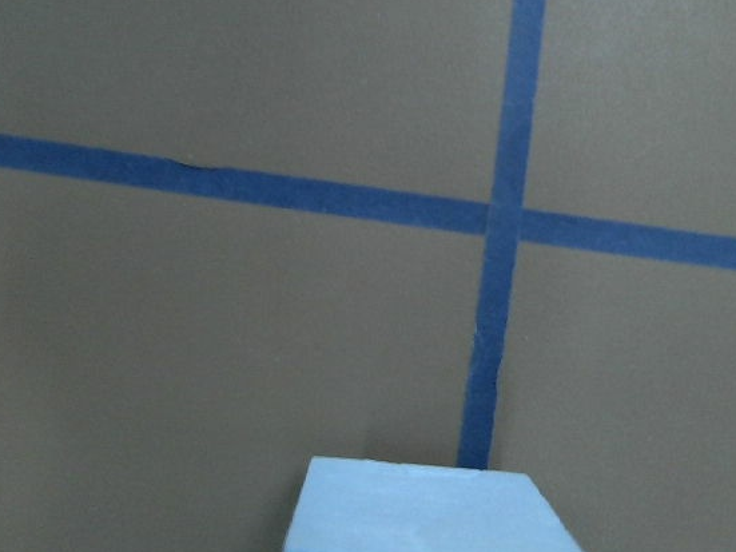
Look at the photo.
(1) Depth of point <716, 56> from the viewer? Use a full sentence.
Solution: Point <716, 56> lies at roughly 7.4 in from the camera.
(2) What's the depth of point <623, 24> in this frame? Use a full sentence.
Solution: The estimated depth of point <623, 24> from the camera is 7.4 in.
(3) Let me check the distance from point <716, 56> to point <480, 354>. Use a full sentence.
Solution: The Euclidean distance from point <716, 56> to point <480, 354> measures 4.6 in.
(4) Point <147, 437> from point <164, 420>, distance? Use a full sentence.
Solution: The distance of point <147, 437> from point <164, 420> is about 0.3 in.
